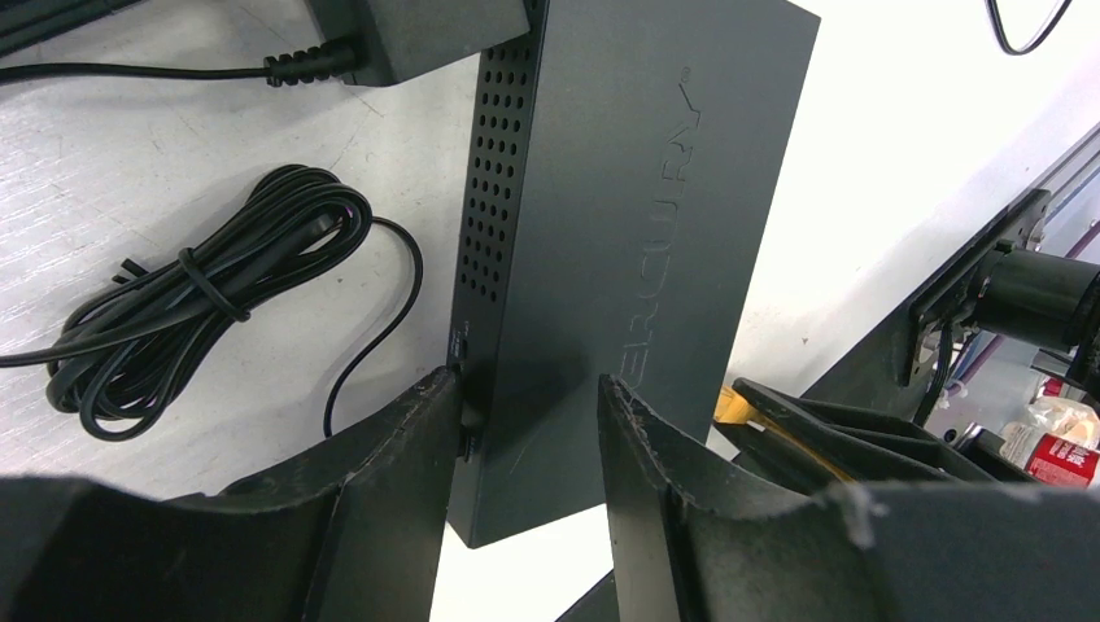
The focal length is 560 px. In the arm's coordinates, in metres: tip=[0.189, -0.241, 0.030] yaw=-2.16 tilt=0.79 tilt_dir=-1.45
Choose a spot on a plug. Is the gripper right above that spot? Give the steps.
Plug: at (406, 38)
Where the gripper would land: (527, 381)
Offset right in the picture ≈ -0.029 m
Offset up in the picture ≈ 0.081 m
Picture right, in the arm's axes = (cos(yaw), sin(yaw)) = (cos(-2.16), sin(-2.16)) = (-0.556, -0.831)
Picture up, in the arm's axes = (-sin(yaw), cos(yaw)) = (0.831, -0.556)
Move = offset right × picture right + offset up × picture up = -0.029 × (-0.556, -0.831) + 0.081 × (0.831, -0.556) = (0.083, -0.021) m
Target = tip + move = (0.189, -0.241) + (0.083, -0.021) = (0.272, -0.262) m
Length of the move = √(0.083² + (-0.021)²) = 0.086 m
Lined up (within 0.02 m)? 0.086 ≥ 0.02, so no
